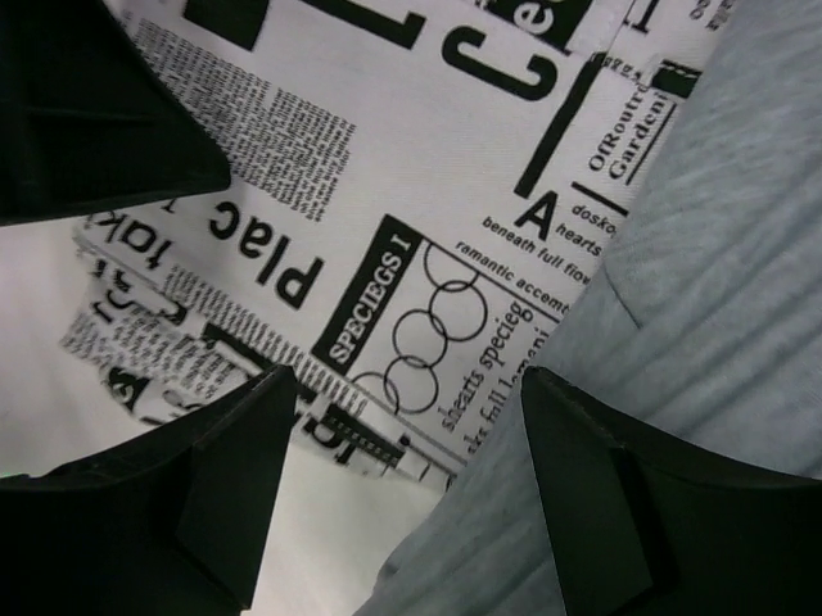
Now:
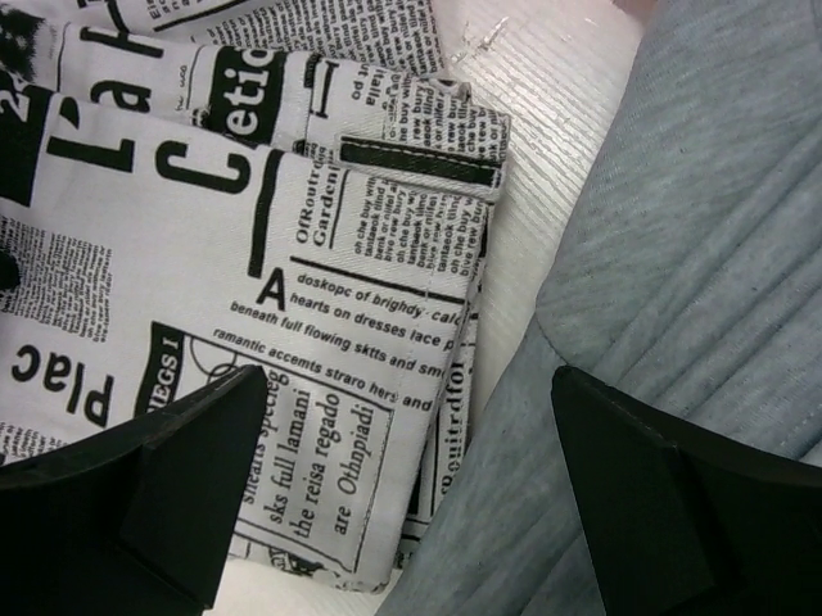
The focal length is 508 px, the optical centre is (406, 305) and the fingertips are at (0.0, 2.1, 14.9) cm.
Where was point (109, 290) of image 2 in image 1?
[342, 169]
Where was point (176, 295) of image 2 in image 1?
[423, 194]
